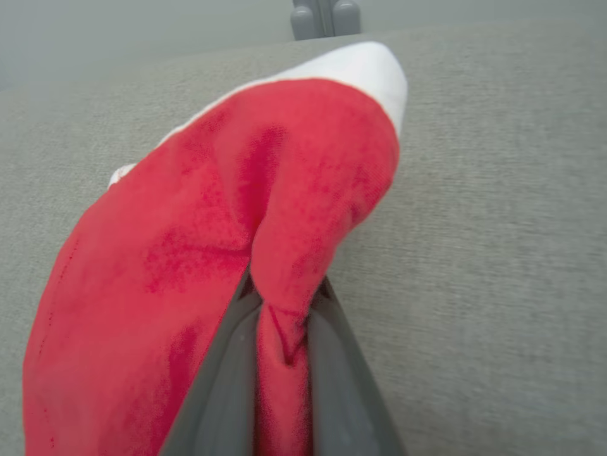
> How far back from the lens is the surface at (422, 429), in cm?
11.6 cm
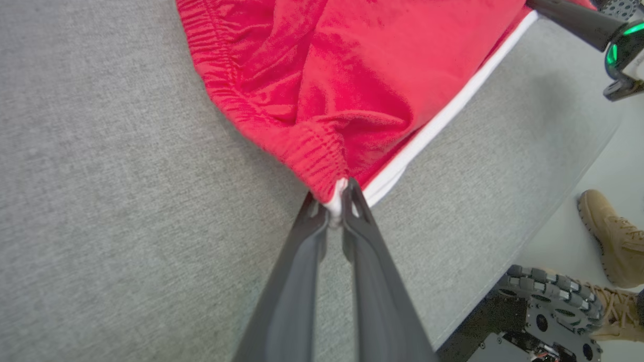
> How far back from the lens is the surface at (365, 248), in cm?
7.2 cm
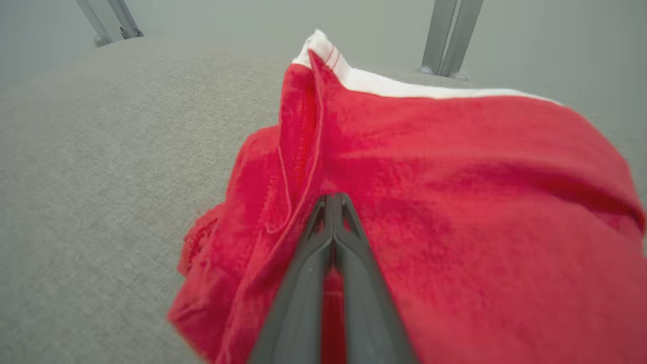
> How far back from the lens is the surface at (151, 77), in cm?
27.3 cm
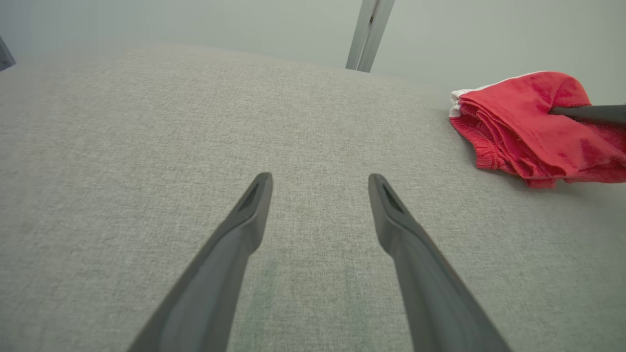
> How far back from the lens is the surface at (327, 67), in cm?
38.5 cm
